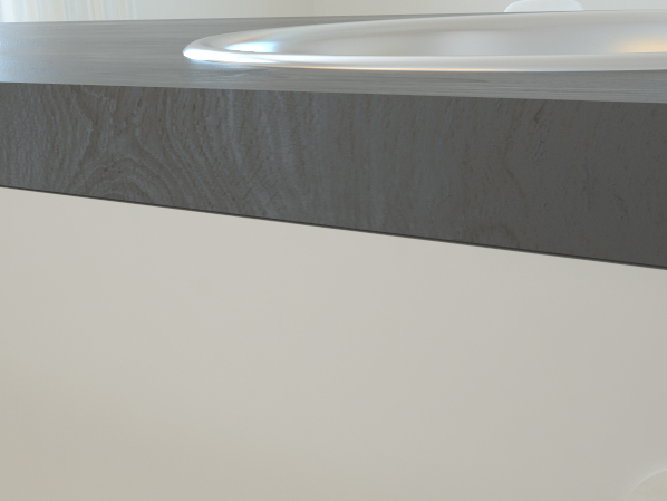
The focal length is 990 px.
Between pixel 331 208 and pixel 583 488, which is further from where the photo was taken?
pixel 331 208

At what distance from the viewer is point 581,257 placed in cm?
26

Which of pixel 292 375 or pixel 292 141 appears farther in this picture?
pixel 292 375

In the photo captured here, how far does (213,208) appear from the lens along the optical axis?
0.32 m

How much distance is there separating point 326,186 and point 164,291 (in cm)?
8

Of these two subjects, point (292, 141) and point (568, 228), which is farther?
point (292, 141)

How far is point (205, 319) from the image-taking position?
34 centimetres

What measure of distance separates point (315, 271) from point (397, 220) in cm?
3

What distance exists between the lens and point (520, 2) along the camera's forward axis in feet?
11.4

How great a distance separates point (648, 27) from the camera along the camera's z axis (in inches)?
26.5

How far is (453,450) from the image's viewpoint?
30 centimetres

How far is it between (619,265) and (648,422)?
0.14 ft

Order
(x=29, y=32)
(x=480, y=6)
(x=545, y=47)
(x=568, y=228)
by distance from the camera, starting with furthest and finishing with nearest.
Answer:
1. (x=480, y=6)
2. (x=29, y=32)
3. (x=545, y=47)
4. (x=568, y=228)

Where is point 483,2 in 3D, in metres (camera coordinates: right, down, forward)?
(0.66, -1.10, 4.43)

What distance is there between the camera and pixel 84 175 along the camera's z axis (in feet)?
1.15

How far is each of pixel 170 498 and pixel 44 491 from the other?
0.07 metres

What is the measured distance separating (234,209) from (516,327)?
0.32 ft

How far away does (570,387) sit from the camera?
0.89 feet

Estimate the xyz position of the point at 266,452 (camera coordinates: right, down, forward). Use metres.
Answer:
(-0.02, 0.07, 0.34)

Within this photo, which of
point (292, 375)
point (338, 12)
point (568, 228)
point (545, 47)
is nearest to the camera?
point (568, 228)

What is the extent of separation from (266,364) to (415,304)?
2.4 inches

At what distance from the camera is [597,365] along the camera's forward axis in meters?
0.27

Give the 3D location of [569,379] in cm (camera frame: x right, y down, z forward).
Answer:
(6, 3, 27)
